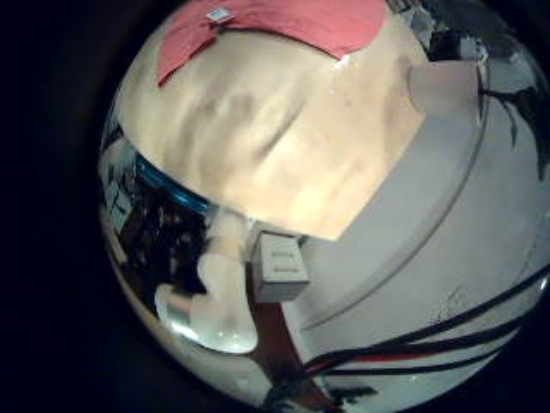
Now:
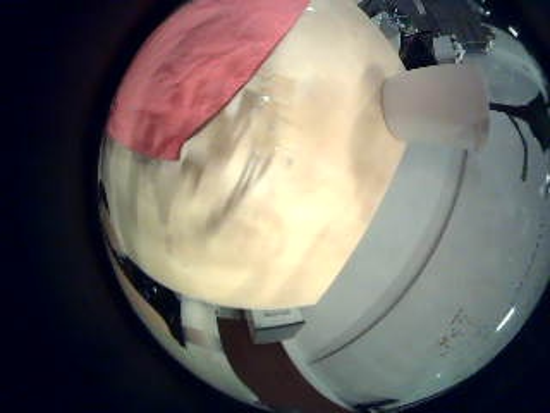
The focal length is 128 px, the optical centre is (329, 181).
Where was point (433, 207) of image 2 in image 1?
[445, 185]
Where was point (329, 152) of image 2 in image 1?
[372, 104]
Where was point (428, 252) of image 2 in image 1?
[435, 224]
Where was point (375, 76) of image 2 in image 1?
[405, 63]
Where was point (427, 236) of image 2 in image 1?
[435, 210]
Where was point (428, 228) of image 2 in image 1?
[438, 203]
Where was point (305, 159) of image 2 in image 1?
[358, 104]
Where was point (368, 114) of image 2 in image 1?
[399, 87]
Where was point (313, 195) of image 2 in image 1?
[359, 129]
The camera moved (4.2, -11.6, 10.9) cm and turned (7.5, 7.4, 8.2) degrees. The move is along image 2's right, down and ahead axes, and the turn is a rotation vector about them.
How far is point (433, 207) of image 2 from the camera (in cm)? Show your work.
Same point in image 1: (445, 185)
Lens distortion: too large to triangulate
Depth by eye: about 54.1 cm
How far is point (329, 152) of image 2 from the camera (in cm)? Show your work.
Same point in image 1: (372, 104)
Lens distortion: too large to triangulate
Depth by eye: about 20.7 cm
